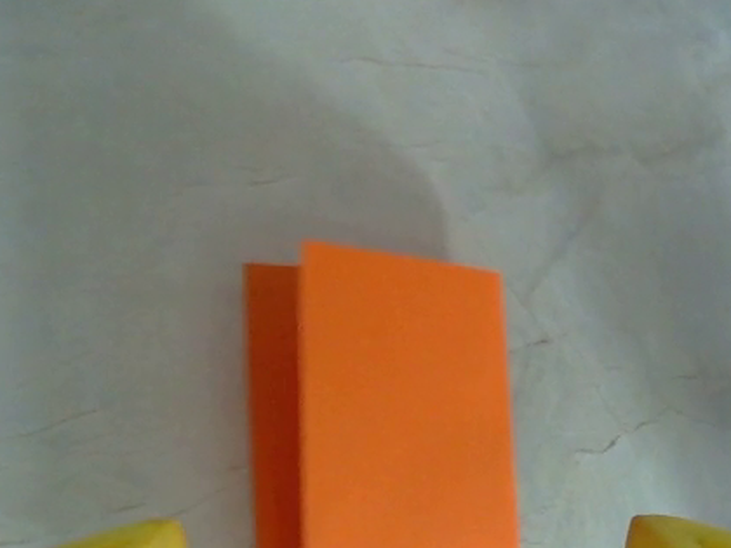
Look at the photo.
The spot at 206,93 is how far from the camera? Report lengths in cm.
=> ~20.7 cm
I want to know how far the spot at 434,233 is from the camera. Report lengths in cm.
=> ~24.4 cm
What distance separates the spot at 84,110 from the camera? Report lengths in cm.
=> ~18.7 cm
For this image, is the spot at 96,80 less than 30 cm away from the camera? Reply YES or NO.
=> YES
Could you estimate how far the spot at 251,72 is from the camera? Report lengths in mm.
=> ~217 mm
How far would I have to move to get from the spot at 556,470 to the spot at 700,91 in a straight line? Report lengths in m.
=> ~0.239 m
